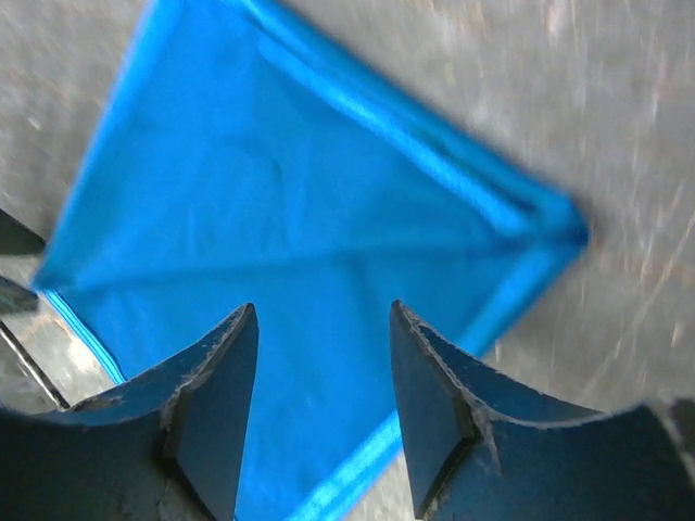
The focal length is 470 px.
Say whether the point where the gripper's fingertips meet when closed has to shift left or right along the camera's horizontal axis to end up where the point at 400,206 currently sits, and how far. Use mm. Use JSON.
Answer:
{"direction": "right", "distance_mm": 30}

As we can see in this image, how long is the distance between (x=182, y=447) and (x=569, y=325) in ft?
0.480

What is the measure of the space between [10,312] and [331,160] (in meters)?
0.217

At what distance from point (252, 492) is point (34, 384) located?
216 mm

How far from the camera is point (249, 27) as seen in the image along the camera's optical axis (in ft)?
0.733

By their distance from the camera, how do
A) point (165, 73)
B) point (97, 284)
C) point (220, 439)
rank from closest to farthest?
point (220, 439) < point (165, 73) < point (97, 284)

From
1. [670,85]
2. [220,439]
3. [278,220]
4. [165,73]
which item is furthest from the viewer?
[165,73]

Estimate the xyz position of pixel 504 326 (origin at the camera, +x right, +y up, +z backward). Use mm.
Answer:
(60, -25, -182)

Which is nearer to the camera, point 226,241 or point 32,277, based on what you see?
point 226,241

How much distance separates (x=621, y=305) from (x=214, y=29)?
0.719 ft

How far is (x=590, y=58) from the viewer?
16.3 cm

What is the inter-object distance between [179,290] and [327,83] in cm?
13.8

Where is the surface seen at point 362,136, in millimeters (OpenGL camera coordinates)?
(6, 53, -202)

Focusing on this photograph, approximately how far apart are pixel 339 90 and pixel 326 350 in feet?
0.383

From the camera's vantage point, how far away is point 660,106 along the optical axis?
0.508ft

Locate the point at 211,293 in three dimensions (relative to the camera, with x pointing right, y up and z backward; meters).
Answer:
(-0.073, -0.018, -0.249)

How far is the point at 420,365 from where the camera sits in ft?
0.325

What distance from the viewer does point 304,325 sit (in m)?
0.223

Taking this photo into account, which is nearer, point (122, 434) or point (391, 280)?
point (122, 434)

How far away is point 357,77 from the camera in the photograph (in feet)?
0.660

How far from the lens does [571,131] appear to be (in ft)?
0.548

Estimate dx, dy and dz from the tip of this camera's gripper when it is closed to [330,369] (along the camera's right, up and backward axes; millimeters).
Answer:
(0, -33, -69)

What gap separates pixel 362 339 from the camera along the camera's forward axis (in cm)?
21.0

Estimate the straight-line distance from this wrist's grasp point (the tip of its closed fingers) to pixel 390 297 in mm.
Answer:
59

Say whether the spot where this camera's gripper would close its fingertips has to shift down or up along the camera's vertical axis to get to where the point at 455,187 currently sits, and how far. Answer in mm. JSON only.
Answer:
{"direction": "up", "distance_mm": 46}

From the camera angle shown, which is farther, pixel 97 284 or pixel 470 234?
pixel 97 284

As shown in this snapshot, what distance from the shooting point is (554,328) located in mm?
175
